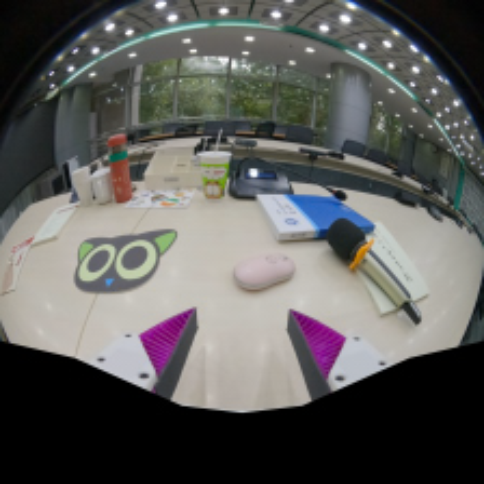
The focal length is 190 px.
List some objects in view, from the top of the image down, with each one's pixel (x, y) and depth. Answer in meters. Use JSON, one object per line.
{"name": "red bottle", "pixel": [117, 145], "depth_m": 0.410}
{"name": "black microphone", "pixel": [312, 154], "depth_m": 1.504}
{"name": "green and white cup", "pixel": [214, 165], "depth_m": 0.456}
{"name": "beige box", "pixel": [171, 167], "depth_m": 0.600}
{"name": "white mug", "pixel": [100, 182], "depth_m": 0.448}
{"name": "black microphone", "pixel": [340, 195], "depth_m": 0.514}
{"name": "colorful sticker sheet", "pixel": [169, 199], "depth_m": 0.528}
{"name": "blue and white book", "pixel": [290, 217], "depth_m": 0.424}
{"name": "black microphone", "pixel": [346, 238], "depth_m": 0.309}
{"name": "cat face mouse pad", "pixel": [104, 264], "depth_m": 0.290}
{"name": "pink computer mouse", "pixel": [264, 271], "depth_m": 0.280}

